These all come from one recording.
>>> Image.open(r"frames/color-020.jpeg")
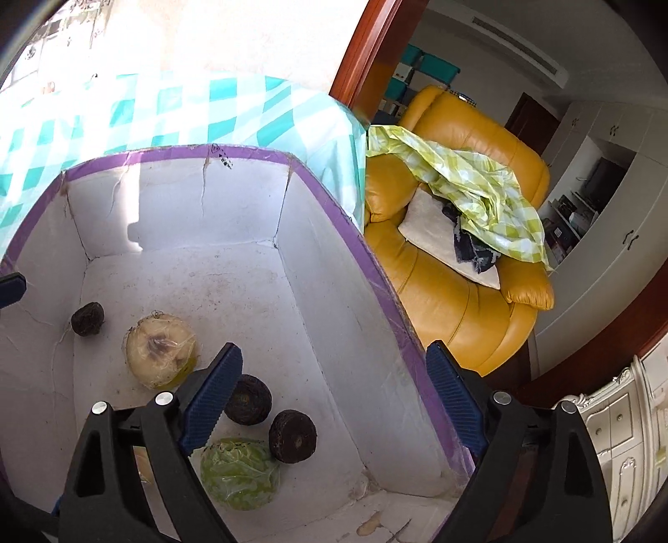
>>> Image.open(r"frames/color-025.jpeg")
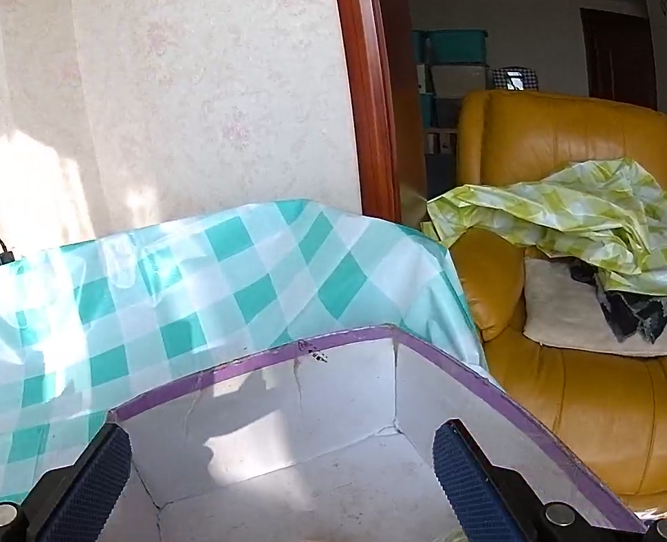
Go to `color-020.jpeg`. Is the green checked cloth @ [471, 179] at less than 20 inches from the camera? No.
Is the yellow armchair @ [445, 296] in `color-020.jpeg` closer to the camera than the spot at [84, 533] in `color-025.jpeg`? No.
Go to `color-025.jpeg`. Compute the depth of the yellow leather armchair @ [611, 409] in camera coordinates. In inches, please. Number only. 26.8
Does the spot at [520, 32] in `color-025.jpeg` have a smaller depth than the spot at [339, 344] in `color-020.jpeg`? No.
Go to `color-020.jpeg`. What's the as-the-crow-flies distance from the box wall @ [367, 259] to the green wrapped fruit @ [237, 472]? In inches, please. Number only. 6.4
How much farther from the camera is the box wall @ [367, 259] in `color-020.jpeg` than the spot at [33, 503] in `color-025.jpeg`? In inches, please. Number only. 4.0
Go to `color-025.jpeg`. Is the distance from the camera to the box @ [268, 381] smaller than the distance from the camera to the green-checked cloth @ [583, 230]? Yes.
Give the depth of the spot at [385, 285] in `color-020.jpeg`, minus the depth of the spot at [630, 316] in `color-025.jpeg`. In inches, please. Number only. -23.9
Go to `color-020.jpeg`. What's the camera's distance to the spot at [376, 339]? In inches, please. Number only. 6.1
